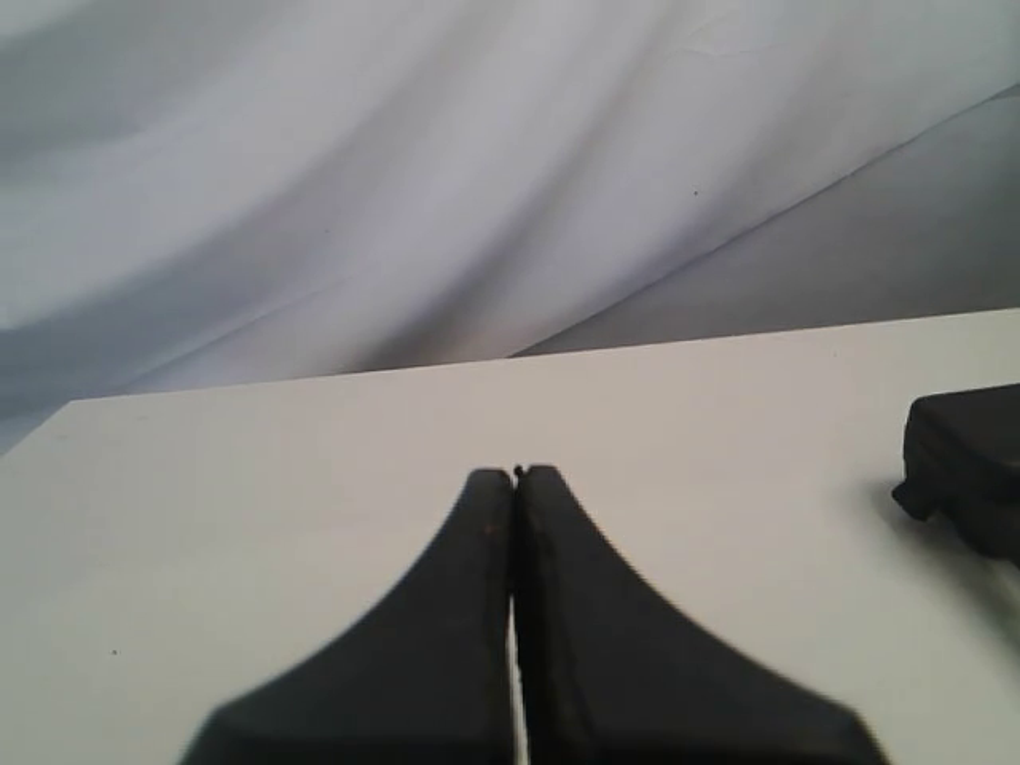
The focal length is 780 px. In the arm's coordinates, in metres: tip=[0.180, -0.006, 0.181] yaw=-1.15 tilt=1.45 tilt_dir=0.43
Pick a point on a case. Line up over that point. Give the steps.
Case: pixel (971, 462)
Going straight down, the gripper lands: below the image
Offset right in the image ≈ 0.216 m
Offset up in the image ≈ 0.238 m
Image right, in the arm's axes = (cos(yaw), sin(yaw)) = (cos(-1.15), sin(-1.15)) = (0.408, -0.913)
Image up, in the arm's axes = (-sin(yaw), cos(yaw)) = (0.913, 0.408)
Move = offset right × image right + offset up × image up = 0.216 × (0.408, -0.913) + 0.238 × (0.913, 0.408) = (0.305, -0.100) m
Target = tip + move = (0.180, -0.006) + (0.305, -0.100) = (0.485, -0.106) m
Distance to move = √(0.305² + (-0.100)²) = 0.321 m
Already lined up (within 0.02 m)? 0.321 ≥ 0.02, so no
